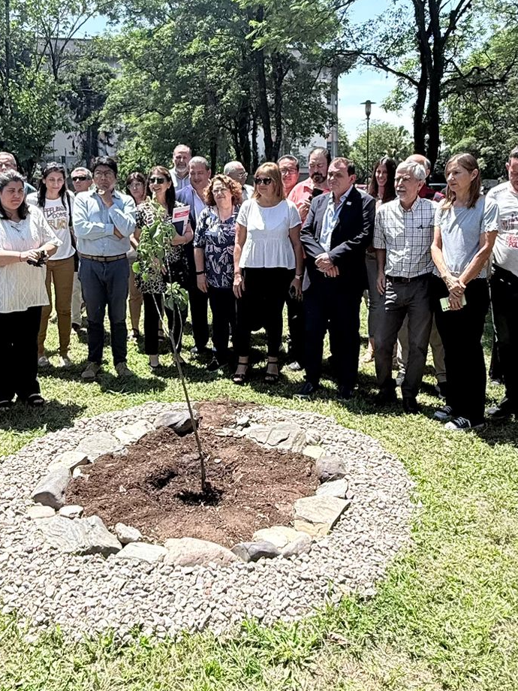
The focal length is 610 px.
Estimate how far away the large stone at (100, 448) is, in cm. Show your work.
Edges: (80, 451), (116, 437)
Physical size ≈ 29.8 cm
Size in the image = √((116 - 80)² + (451 - 437)²) = 39 px
Distance = focal length × physical size / size in the image = 610 × 29.8 / 39 = 466.1 cm
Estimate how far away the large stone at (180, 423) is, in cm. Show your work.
Edges: (155, 425), (199, 419)
Physical size ≈ 37.0 cm
Size in the image = √((199 - 155)² + (425 - 419)²) = 44 px
Distance = focal length × physical size / size in the image = 610 × 37.0 / 44 = 513.0 cm
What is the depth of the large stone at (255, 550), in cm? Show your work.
Edges: (231, 551), (280, 551)
Physical size ≈ 26.8 cm
Size in the image = 280 - 231 = 49 px
Distance = focal length × physical size / size in the image = 610 × 26.8 / 49 = 333.6 cm
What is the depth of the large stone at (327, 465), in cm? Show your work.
Edges: (312, 469), (346, 469)
Physical size ≈ 23.1 cm
Size in the image = 346 - 312 = 34 px
Distance = focal length × physical size / size in the image = 610 × 23.1 / 34 = 414.4 cm
